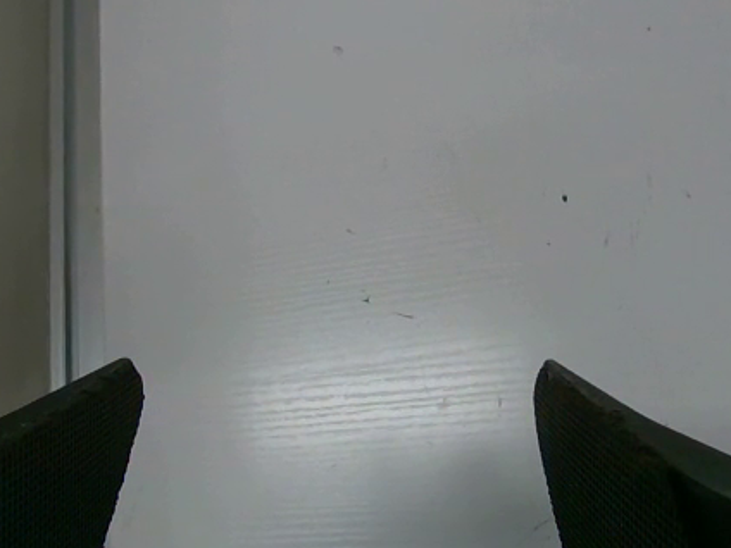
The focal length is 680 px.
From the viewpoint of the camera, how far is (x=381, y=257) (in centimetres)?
38.1

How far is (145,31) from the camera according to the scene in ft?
1.44

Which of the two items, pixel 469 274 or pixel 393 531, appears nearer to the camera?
pixel 393 531

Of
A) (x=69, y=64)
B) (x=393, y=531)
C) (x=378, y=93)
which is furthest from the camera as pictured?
(x=69, y=64)

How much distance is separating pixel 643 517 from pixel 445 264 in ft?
0.95

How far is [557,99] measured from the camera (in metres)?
0.39

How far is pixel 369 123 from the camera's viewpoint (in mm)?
401

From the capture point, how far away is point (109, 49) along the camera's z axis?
0.44m

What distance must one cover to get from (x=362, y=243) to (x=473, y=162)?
78mm

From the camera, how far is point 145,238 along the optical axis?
403 millimetres

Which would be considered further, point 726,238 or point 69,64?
point 69,64

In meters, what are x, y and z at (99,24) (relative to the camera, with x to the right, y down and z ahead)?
(-0.176, -0.165, 0.449)

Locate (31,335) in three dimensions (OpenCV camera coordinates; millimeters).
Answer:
(-206, 38, 414)

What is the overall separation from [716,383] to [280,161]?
0.27 meters

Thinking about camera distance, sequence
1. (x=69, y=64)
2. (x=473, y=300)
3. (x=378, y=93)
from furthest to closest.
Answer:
(x=69, y=64) > (x=378, y=93) > (x=473, y=300)

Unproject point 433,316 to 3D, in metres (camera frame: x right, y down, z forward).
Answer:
(0.037, 0.023, 0.369)

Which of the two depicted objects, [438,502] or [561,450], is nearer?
[561,450]

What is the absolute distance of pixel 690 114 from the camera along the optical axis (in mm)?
376

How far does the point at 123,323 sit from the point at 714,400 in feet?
1.06

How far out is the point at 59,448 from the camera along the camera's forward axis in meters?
0.11

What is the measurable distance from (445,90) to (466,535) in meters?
0.25

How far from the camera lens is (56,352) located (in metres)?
0.40

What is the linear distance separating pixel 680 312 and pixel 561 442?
10.28 inches
